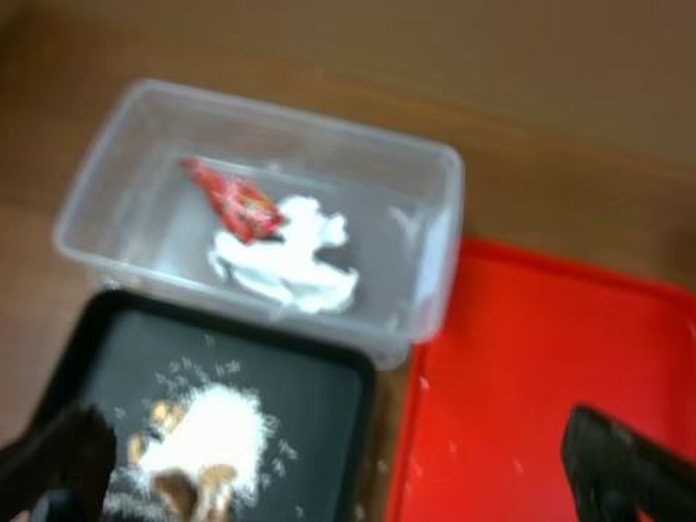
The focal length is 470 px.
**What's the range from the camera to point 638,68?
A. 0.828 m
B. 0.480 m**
B

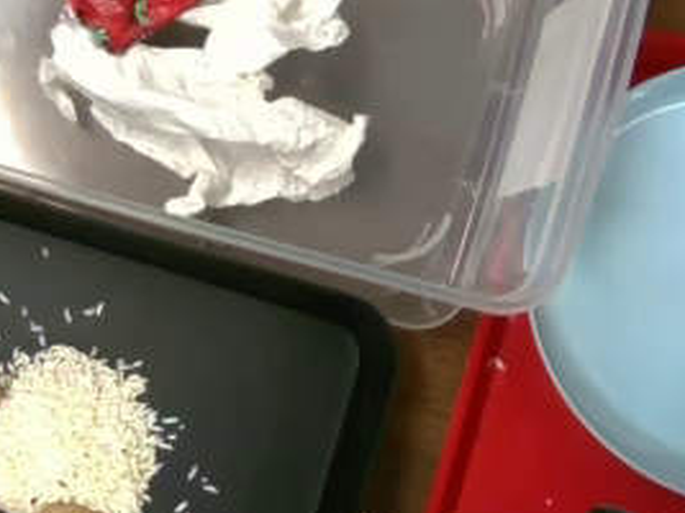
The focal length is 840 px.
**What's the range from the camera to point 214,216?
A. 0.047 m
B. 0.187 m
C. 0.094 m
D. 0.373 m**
D

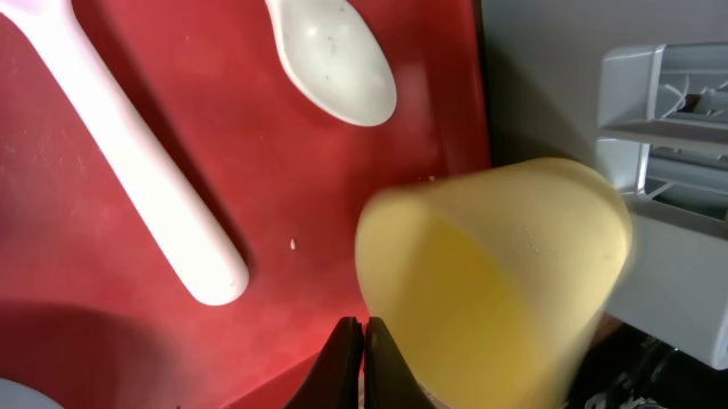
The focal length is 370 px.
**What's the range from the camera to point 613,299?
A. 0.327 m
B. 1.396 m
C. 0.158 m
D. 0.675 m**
C

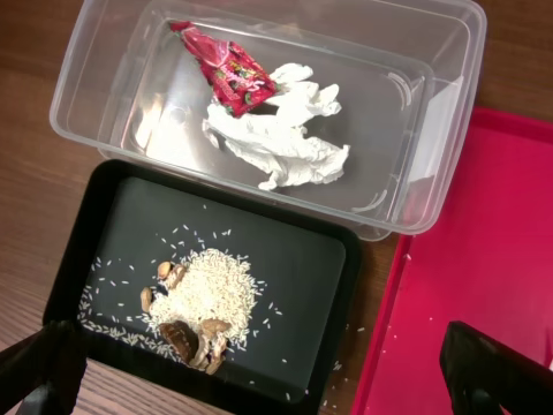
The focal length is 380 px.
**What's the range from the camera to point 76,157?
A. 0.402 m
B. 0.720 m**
A

